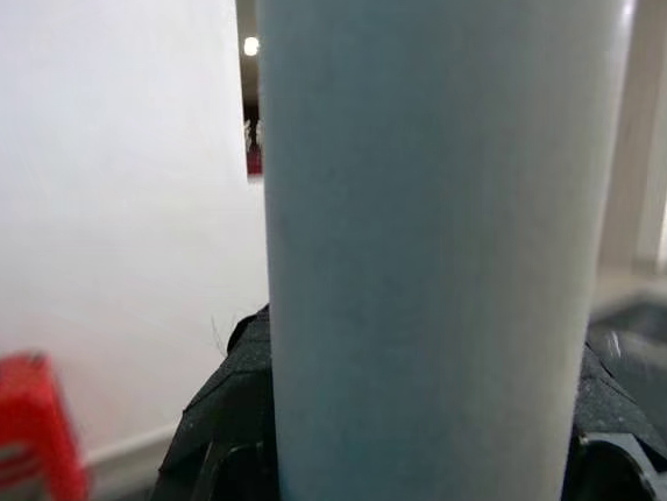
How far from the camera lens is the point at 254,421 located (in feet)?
0.208

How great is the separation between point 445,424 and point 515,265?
0.066 feet

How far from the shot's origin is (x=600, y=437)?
2.33 inches

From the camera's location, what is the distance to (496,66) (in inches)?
1.90

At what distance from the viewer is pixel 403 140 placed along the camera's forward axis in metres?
0.051

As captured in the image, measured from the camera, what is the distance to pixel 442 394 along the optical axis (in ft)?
0.176

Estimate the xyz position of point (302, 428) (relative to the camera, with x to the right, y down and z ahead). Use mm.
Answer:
(-4, 22, 59)

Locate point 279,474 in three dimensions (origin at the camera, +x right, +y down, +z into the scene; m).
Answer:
(-0.007, 0.030, 0.063)

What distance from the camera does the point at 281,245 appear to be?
2.30 inches

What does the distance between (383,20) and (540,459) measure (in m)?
0.054

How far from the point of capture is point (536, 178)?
52mm

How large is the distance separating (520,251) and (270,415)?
4.0 cm

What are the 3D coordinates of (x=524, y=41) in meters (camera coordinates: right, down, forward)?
(0.020, -0.022, 0.048)

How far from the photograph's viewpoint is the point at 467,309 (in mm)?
54

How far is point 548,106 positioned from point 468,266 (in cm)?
1.9

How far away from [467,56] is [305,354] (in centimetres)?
3.8

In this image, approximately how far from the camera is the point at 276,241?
0.059 meters
